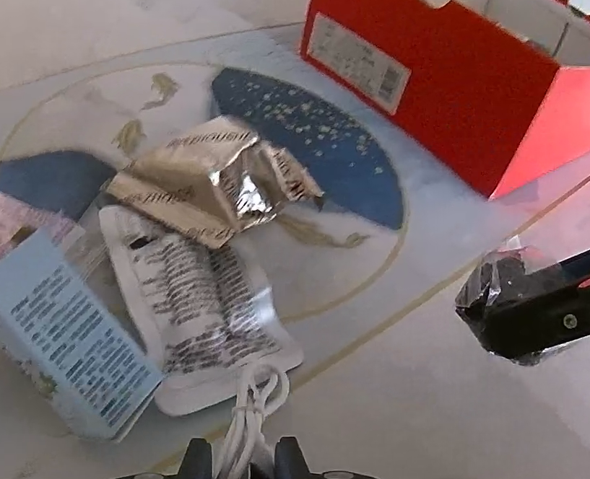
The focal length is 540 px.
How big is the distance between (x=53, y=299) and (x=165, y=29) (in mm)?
343

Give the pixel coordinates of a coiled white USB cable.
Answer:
(250, 441)

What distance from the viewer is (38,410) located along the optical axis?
0.18m

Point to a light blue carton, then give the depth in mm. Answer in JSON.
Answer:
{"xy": [74, 339], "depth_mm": 162}

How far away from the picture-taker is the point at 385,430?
21.2 centimetres

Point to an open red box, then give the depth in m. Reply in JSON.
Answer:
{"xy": [463, 81], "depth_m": 0.330}

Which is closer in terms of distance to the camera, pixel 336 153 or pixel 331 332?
pixel 331 332

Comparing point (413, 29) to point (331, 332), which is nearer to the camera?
point (331, 332)

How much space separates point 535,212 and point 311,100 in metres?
0.18

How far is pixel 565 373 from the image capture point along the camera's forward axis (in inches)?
10.21

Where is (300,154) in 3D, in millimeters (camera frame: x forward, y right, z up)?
(335, 4, 53)

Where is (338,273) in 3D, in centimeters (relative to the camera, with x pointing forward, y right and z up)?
(27.0, 2.2, -1.7)

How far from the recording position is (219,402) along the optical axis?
0.20m

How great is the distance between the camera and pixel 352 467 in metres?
0.20

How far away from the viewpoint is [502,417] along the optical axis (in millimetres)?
230

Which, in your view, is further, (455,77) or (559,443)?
(455,77)

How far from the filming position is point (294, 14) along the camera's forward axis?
0.51 metres

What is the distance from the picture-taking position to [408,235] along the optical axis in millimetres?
304

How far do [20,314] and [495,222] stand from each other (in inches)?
11.28

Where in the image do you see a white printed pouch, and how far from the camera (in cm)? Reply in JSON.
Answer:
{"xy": [204, 304], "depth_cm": 21.4}

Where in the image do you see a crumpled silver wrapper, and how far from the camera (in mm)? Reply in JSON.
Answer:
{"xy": [217, 188], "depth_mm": 231}

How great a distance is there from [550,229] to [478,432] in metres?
0.19
